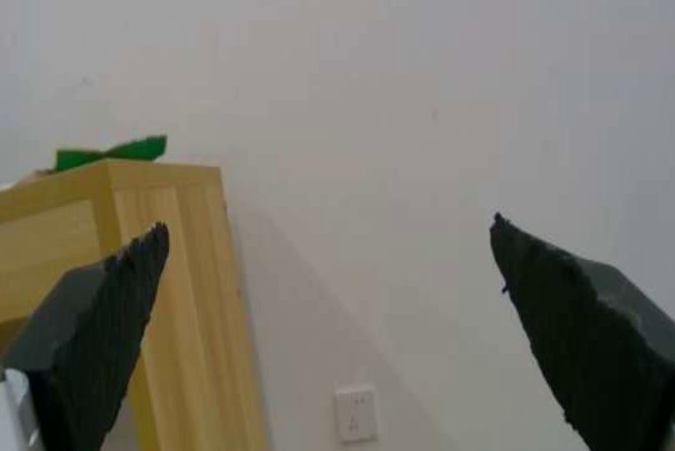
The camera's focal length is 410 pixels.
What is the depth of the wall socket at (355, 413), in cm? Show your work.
Real size ~ 8.5 cm
Edge pixels: (335, 415), (375, 412)
Size in pixels = sqrt((375 - 335)**2 + (415 - 412)**2) = 40 px
Depth = focal length * real size / size in pixels = 410 * 8.5 / 40 = 87.1 cm
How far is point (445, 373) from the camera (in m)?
0.84
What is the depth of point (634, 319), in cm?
7.8
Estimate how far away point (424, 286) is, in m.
0.83
